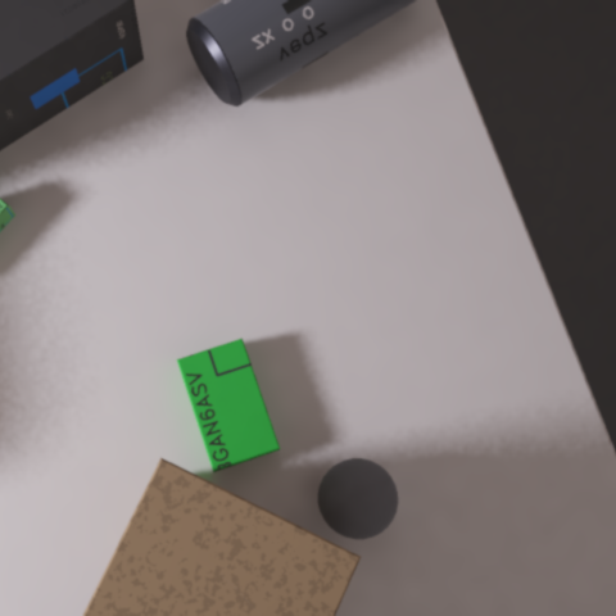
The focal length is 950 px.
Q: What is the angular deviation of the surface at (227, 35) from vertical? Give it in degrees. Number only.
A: 87
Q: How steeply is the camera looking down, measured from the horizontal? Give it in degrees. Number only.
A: 77
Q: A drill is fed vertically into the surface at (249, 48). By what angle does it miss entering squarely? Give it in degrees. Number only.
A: 28
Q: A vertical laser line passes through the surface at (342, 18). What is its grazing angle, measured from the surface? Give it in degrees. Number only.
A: 36
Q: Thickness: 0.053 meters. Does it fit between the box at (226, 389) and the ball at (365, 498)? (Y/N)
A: N.
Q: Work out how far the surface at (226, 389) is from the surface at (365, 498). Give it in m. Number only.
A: 0.090
